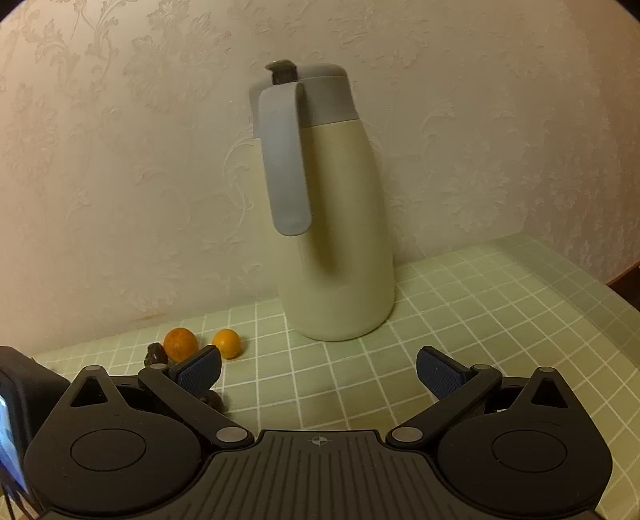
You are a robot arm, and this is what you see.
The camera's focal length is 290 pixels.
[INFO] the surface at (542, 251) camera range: 0.38m
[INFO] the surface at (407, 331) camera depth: 0.31m
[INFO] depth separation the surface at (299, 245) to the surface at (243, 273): 0.16m
